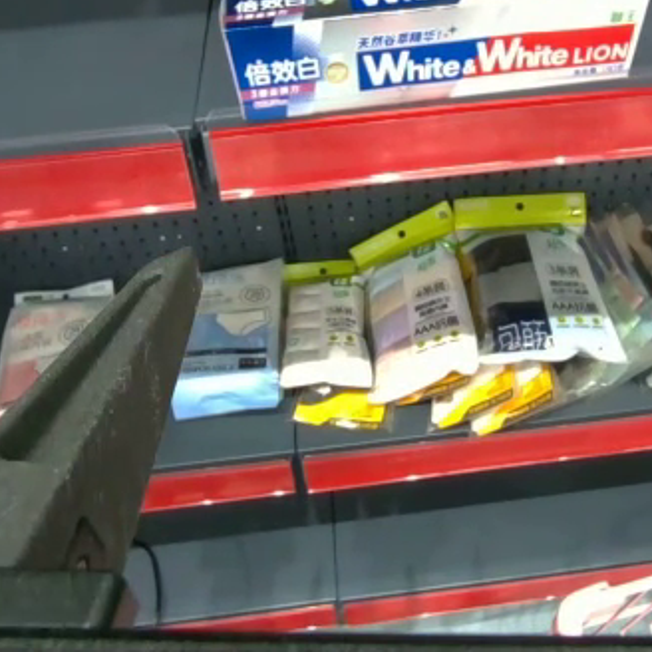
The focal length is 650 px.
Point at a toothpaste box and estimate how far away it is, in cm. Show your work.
Pixel: (432, 36)
Opposite edges: (231, 59), (644, 14)
Size in the image = √((644 − 231)² + (59 − 14)²) = 415 px
True size ≈ 22.4 cm
Distance = focal length × true size / size in the image = 650 × 22.4 / 415 = 35.1 cm
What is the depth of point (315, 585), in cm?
94.7
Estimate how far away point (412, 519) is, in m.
0.993
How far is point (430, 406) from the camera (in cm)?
70.2
